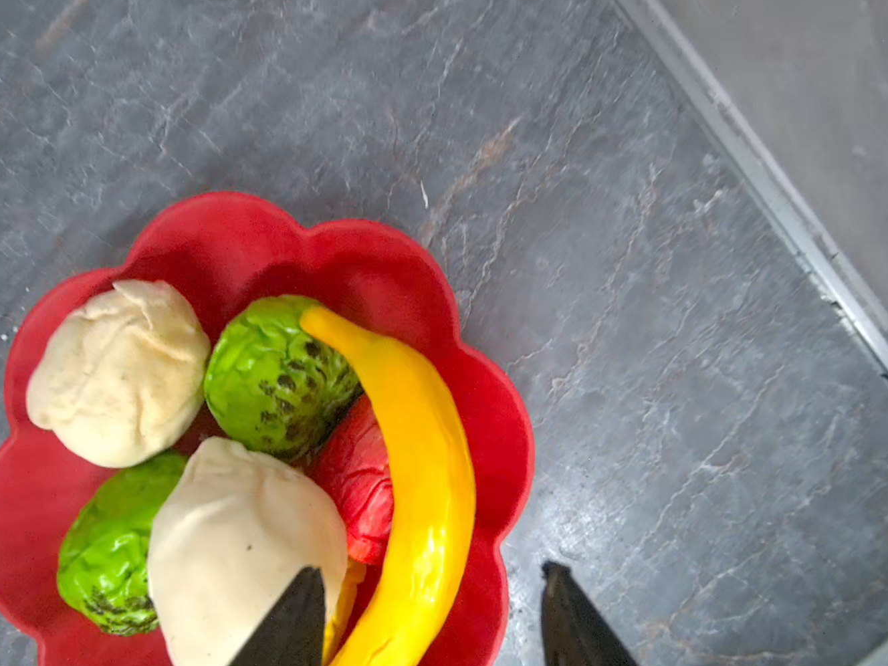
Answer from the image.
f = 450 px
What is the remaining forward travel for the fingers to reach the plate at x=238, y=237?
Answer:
I'd say 0.159 m.
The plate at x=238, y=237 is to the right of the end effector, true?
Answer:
no
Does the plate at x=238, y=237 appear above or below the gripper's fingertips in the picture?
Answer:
The plate at x=238, y=237 appears above the gripper's fingertips in the picture.
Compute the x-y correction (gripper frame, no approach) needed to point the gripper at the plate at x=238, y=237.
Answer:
Move 0.096 m left and 0.026 m up.
